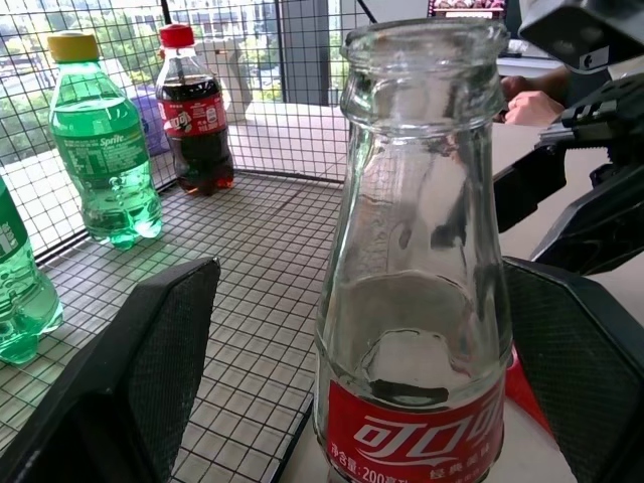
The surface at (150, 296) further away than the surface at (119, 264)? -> no
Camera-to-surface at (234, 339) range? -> approx. 24.1 centimetres
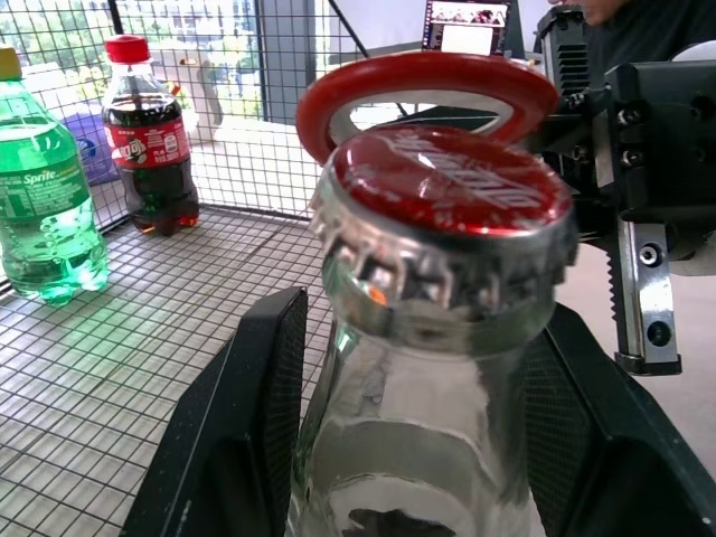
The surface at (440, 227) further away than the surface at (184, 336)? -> no
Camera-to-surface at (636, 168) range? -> approx. 10.9 centimetres
